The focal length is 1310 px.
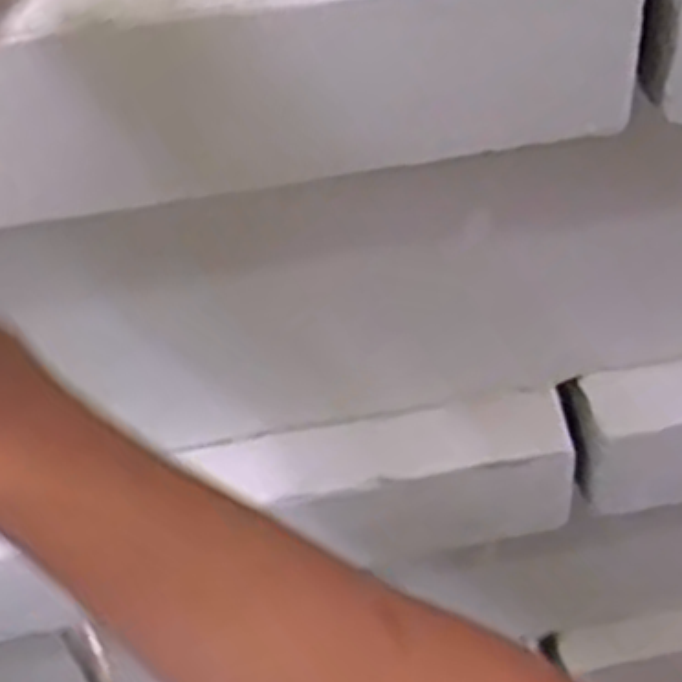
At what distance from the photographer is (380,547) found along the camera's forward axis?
67.6cm

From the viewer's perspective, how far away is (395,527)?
0.66 meters

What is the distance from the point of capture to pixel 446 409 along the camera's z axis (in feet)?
2.19

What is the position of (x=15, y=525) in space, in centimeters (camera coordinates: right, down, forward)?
(-8.6, 4.9, 35.7)

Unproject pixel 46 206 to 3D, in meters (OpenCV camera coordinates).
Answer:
(-0.096, -0.044, 0.453)

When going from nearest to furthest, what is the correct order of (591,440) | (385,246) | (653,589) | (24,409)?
(24,409), (385,246), (591,440), (653,589)

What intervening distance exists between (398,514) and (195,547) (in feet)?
0.94

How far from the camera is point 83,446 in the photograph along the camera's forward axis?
36.8cm

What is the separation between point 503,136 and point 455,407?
0.704 ft

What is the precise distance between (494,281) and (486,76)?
169 mm

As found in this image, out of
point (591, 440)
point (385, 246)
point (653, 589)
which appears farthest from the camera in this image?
point (653, 589)

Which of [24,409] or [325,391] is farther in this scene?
[325,391]

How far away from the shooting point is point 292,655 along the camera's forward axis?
0.39 m

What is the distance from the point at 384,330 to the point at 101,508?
11.36 inches

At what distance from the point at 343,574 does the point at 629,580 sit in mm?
505

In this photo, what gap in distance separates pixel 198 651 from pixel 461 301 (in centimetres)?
28.7

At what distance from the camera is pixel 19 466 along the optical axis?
352 mm

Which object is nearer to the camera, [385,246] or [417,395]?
[385,246]

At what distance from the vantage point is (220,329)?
608mm

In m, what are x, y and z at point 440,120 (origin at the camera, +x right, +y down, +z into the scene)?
(0.036, -0.079, 0.477)

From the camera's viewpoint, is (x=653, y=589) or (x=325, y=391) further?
(x=653, y=589)

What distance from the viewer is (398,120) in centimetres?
47.6

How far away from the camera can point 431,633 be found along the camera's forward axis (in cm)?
39.9
